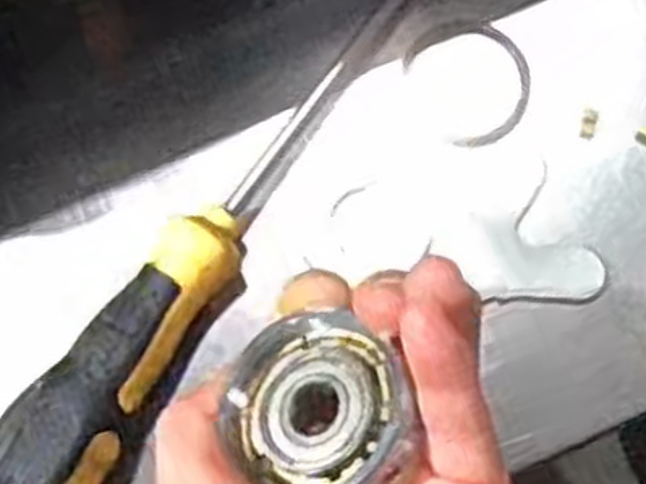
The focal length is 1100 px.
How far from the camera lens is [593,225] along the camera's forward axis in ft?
1.090

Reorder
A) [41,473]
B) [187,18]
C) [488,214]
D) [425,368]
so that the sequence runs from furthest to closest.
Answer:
1. [187,18]
2. [488,214]
3. [41,473]
4. [425,368]

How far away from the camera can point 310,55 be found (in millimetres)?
385

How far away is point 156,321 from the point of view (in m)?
0.313

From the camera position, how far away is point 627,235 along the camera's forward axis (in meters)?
0.332

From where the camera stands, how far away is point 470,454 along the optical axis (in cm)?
24.8

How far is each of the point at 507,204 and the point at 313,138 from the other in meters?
0.064

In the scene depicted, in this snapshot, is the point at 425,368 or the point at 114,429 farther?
the point at 114,429

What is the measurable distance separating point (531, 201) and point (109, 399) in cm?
13.8

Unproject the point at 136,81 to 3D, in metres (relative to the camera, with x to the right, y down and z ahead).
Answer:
(-0.062, -0.054, 0.370)

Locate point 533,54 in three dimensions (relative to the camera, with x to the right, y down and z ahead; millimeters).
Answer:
(67, -60, 345)

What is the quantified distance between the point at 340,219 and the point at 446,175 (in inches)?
1.39

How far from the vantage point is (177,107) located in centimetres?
37.6

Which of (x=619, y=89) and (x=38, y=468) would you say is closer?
(x=38, y=468)

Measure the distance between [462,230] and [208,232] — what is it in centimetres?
7.8

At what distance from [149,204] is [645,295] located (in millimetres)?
157

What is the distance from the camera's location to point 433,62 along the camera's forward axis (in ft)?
1.129

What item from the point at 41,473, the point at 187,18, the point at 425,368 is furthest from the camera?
the point at 187,18

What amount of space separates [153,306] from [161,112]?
0.088m

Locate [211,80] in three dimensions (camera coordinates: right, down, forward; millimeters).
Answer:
(-38, -55, 378)

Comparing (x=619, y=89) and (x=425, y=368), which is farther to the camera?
(x=619, y=89)

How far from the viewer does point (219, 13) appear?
0.376 m

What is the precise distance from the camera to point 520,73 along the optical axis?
343mm
